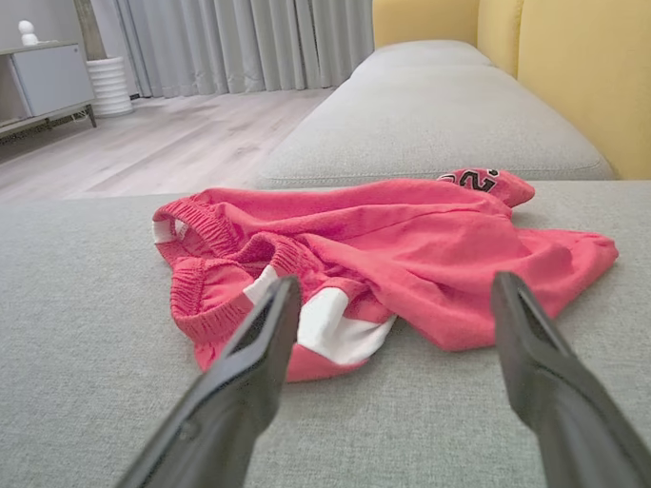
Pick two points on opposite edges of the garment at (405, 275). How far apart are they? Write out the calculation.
Physical size: about 27.9 cm
Edges: (171, 289), (611, 263)
Size in pixels = sqrt((611 - 171)^2 + (289 - 263)^2) = 441 px
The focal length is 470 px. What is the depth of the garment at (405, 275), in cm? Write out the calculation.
Distance = focal length * physical size / size in pixels = 470 * 27.9 / 441 = 29.7 cm
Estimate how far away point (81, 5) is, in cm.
294.2
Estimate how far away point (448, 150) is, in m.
0.711
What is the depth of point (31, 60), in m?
2.398
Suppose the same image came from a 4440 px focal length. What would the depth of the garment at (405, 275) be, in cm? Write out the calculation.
Distance = focal length * physical size / size in pixels = 4440 * 27.9 / 441 = 280.9 cm
